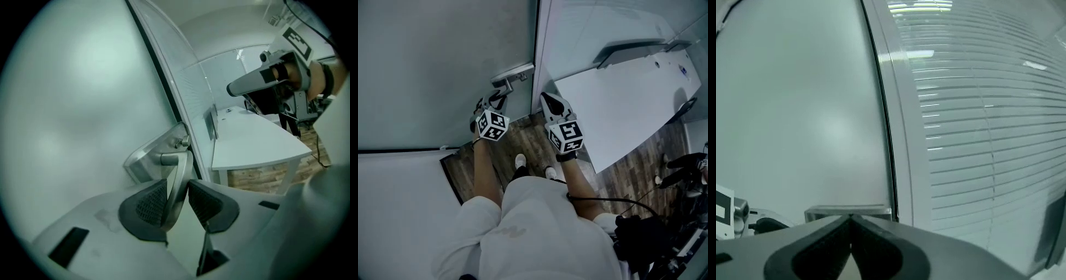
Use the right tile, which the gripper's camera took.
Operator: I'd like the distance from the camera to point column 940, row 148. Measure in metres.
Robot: 0.235 metres
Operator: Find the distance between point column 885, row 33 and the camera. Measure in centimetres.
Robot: 24.1 centimetres
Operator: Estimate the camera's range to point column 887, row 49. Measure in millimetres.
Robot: 235 millimetres
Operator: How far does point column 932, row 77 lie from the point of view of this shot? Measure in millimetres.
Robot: 248 millimetres
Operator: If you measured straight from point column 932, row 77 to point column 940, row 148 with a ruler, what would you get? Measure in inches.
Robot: 5.1 inches
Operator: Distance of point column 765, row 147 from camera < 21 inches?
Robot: yes
